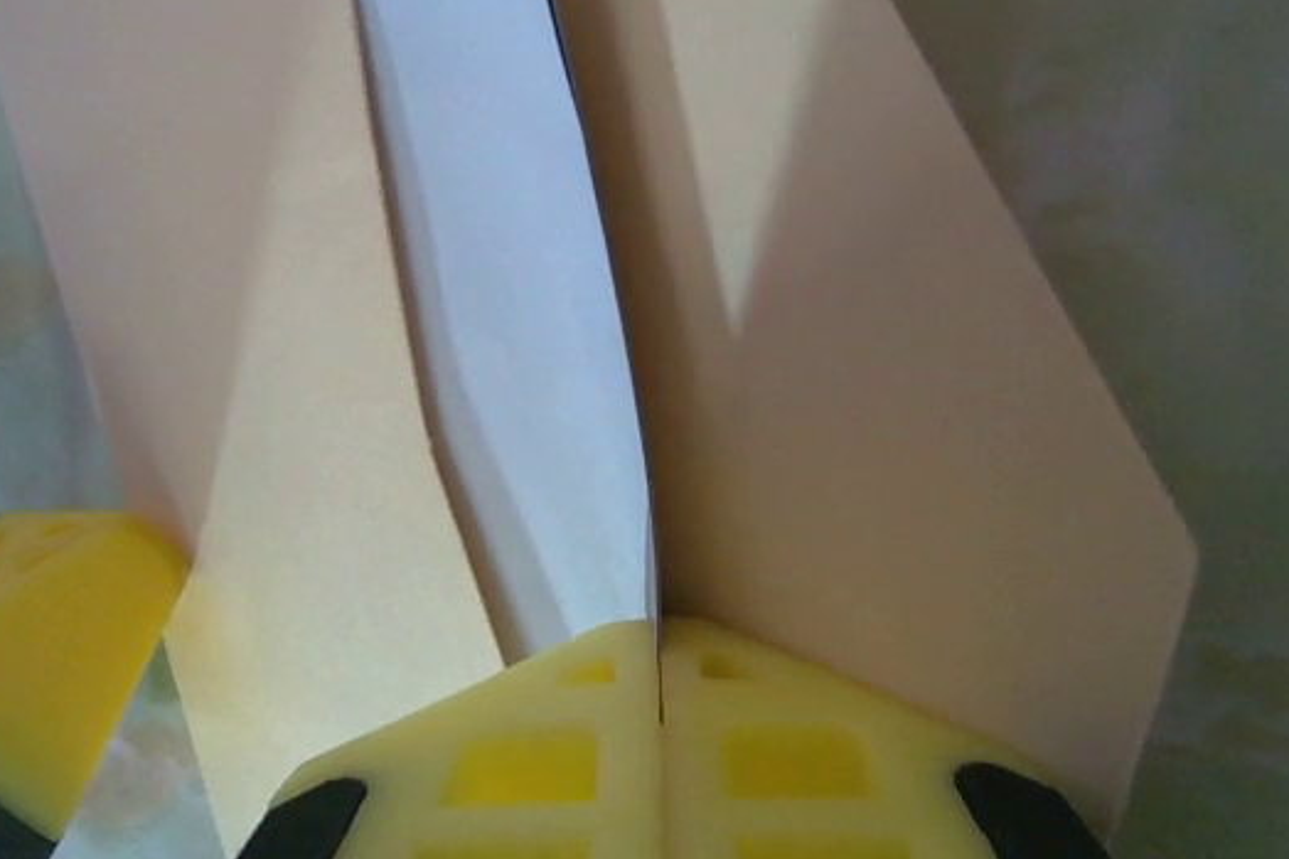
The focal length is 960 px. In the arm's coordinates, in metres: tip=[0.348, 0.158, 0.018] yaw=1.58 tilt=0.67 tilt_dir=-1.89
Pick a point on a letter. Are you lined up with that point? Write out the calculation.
Letter: pixel (500, 239)
Spot straight below the gripper: (662, 662)
Error right in the image ≈ -0.018 m
Error up in the image ≈ 0.040 m
Image right, in the arm's axes = (cos(yaw), sin(yaw)) = (cos(1.58), sin(1.58)) = (-0.009, 1.000)
Image up, in the arm's axes = (-sin(yaw), cos(yaw)) = (-1.000, -0.009)
Move = error right × image right + error up × image up = -0.018 × (-0.009, 1.000) + 0.040 × (-1.000, -0.009) = (-0.040, -0.018) m
Target = tip + move = (0.348, 0.158) + (-0.040, -0.018) = (0.308, 0.140) m
Distance to move = √((-0.040)² + (-0.018)²) = 0.044 m
Lined up (within 0.02 m)? 0.044 ≥ 0.02, so no
